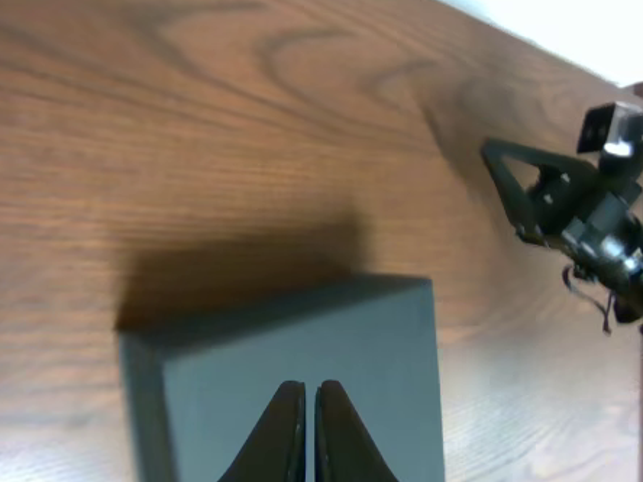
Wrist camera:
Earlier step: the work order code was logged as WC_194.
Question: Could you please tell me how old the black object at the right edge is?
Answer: I can't tell from the photo.

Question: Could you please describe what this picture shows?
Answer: A gripper's two dark fingers are over an open grey-blue box on a wood-grain surface, with a black mechanical-looking object at the right.

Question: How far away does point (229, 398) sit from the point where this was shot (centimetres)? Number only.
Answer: 24.7

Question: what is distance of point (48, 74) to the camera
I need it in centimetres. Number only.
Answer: 26.4

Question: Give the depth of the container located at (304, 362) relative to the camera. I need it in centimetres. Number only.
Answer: 27.7

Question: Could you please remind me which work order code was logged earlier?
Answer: The work order code was WC_194.

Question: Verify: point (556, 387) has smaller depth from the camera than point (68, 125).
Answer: No

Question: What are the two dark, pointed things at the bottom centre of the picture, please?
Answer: Gripper fingers

